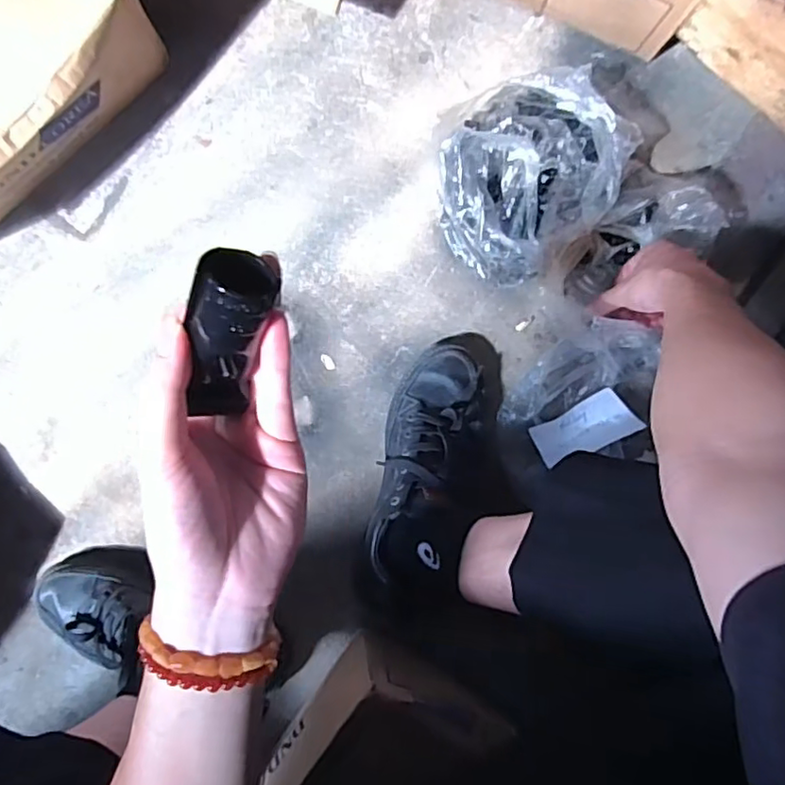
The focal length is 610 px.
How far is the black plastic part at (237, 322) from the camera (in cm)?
25.4
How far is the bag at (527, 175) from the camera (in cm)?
59.4
